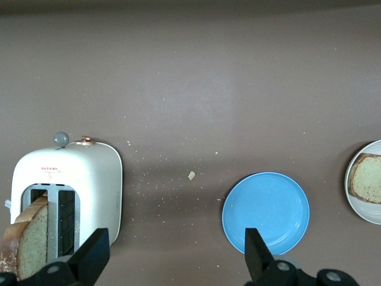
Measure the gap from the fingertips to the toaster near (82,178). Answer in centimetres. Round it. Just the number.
24

